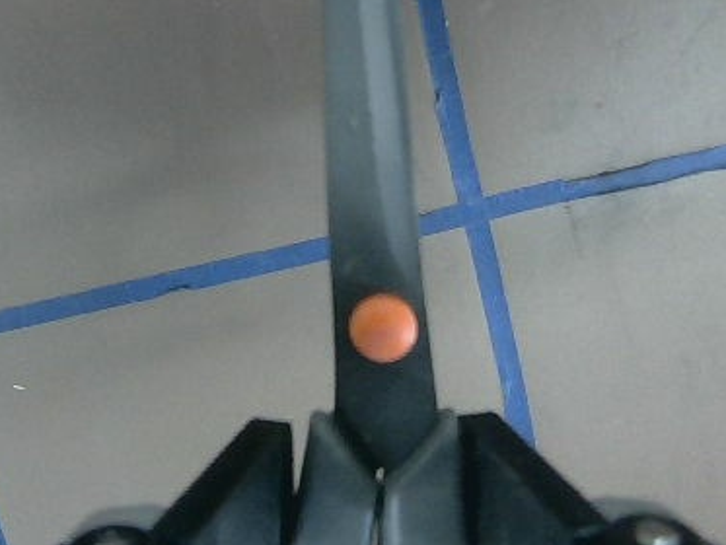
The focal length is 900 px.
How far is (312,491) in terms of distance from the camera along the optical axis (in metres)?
0.138

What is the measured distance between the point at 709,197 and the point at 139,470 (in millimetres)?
265

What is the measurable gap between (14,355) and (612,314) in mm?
251

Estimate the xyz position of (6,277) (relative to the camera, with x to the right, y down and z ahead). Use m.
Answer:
(-0.149, 0.002, 0.369)

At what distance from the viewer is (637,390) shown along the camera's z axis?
394 mm

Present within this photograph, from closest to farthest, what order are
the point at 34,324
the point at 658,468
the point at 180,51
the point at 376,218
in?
1. the point at 376,218
2. the point at 180,51
3. the point at 34,324
4. the point at 658,468

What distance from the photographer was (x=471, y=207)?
0.368 meters

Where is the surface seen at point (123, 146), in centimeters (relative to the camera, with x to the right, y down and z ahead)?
(-9.7, -5.1, 35.7)

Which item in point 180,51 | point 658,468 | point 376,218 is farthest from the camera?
point 658,468

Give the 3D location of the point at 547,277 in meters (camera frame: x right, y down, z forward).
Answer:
(0.076, 0.002, 0.378)

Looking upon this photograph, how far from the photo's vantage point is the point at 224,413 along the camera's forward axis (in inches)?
15.30

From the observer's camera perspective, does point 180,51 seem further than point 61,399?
No

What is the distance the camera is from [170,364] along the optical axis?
381 millimetres

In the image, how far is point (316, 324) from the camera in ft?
1.243

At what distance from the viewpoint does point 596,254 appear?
1.238ft

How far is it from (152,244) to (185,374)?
2.28 inches

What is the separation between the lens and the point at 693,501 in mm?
410

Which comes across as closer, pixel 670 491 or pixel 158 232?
pixel 158 232

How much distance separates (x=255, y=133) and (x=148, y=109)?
0.145 feet

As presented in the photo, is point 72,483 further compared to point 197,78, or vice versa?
point 72,483

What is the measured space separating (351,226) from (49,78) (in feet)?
0.827

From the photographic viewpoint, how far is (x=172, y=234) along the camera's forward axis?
368 millimetres

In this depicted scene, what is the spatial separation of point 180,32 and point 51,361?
14.9 centimetres
